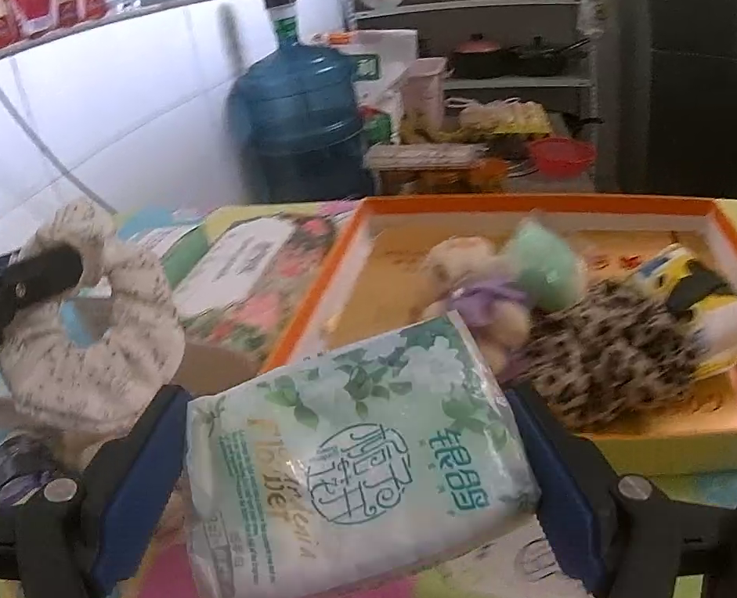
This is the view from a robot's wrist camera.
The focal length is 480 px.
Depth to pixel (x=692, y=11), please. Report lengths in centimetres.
121.8 centimetres

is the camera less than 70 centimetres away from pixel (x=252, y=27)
no

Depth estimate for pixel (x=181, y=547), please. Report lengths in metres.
0.198 metres

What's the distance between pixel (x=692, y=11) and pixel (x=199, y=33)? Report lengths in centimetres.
166.8 centimetres

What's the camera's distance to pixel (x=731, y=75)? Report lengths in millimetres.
1307 millimetres

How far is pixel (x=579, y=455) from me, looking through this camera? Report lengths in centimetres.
8.4 centimetres

